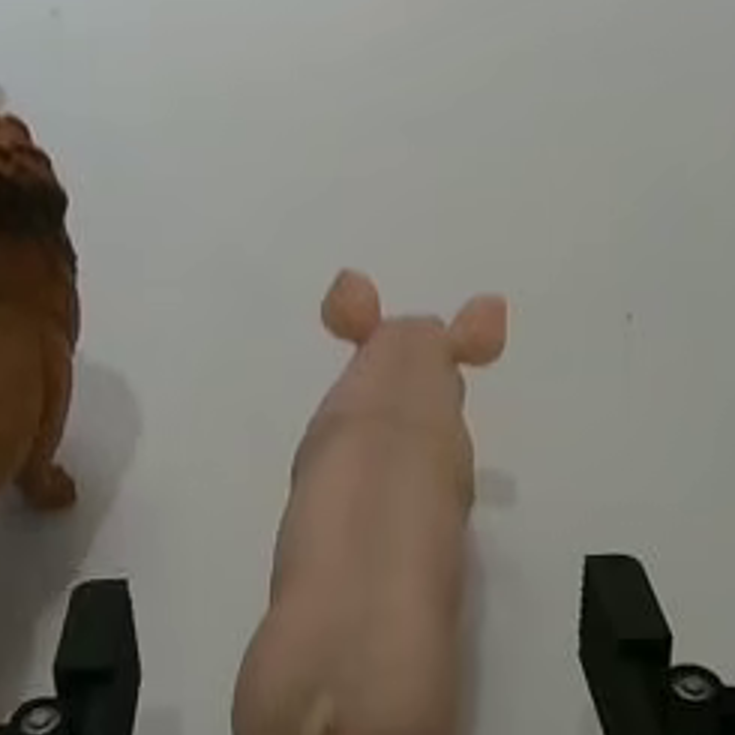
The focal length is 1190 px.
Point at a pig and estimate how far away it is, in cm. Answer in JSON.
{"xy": [346, 709], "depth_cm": 15.1}
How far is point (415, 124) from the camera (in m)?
0.308
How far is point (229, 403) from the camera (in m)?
0.243
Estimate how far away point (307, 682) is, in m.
0.150
